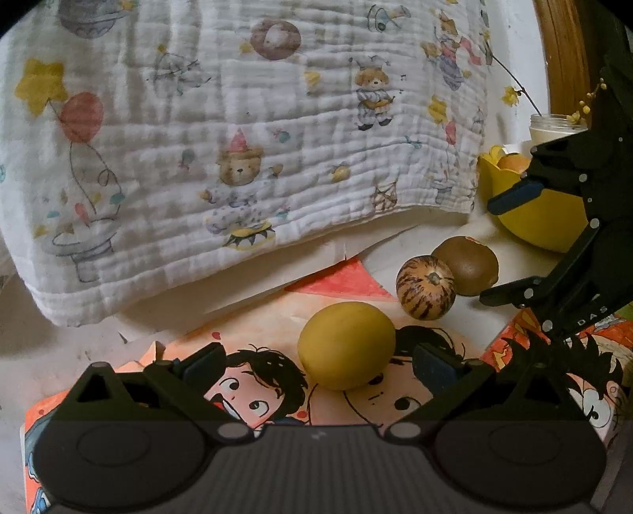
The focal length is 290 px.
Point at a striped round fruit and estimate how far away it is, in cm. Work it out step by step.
Location: (425, 282)
Edge pixels: (422, 255), (428, 320)
Apparent size = √((428 - 422)² + (320 - 255)²) = 65 px
Physical size ≈ 5.1 cm
Distance from the camera = focal length · physical size / apparent size = 290 · 5.1 / 65 = 22.8 cm
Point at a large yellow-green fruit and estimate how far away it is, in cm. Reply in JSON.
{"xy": [346, 346], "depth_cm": 16.3}
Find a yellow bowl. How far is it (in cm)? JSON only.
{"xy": [550, 222], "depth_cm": 24.4}
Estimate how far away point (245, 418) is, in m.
0.170
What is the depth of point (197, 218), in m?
0.157
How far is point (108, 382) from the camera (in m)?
0.069
